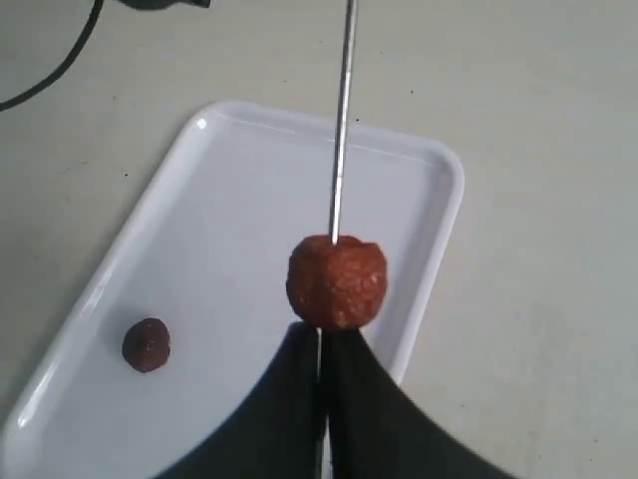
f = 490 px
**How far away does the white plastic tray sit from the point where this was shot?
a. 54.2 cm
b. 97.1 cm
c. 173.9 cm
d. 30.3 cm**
d

